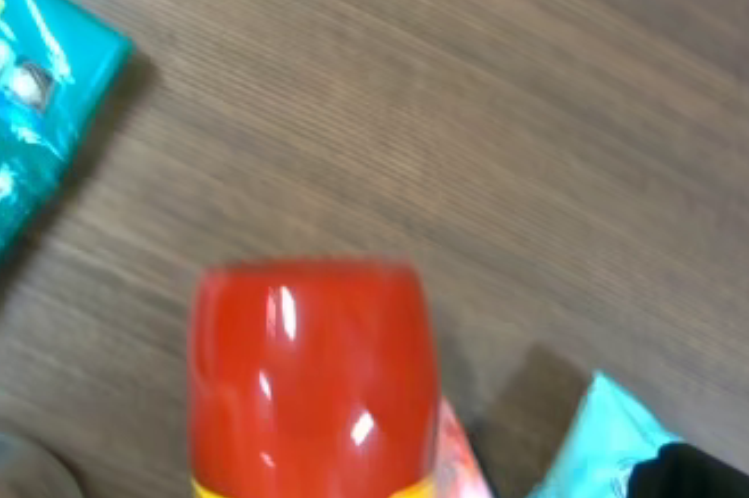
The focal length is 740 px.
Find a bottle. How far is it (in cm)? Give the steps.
Location: (313, 367)
Edges: (192, 446), (433, 446)
Size in pixels = 433 - 192 = 241 px
Physical size ≈ 5.4 cm
Depth = focal length · physical size / size in pixels = 740 · 5.4 / 241 = 16.6 cm
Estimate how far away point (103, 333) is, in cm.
22.8
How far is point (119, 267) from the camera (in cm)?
23.1
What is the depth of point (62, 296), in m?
0.228
